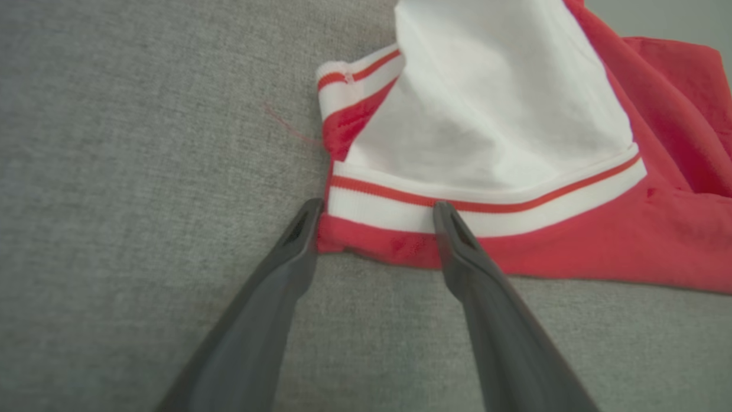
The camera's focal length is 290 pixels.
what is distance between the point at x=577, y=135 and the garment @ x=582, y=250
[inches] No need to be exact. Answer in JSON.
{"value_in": 2}
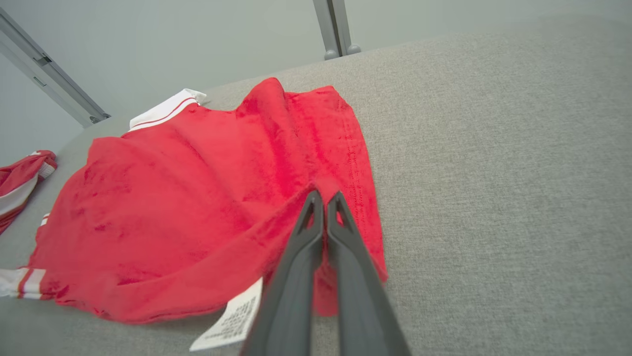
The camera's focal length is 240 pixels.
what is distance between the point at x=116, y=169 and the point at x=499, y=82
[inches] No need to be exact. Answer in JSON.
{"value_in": 18}
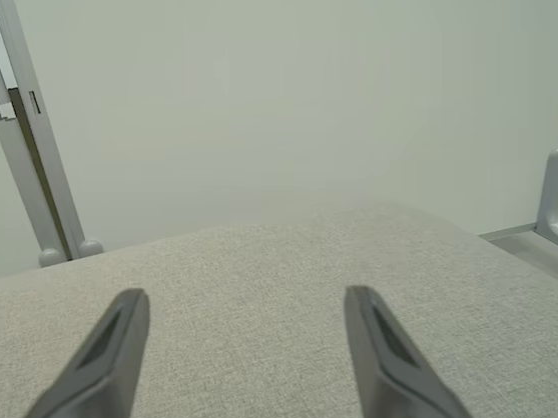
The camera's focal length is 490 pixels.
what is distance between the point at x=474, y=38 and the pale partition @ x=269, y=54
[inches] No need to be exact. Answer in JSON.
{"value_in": 15}
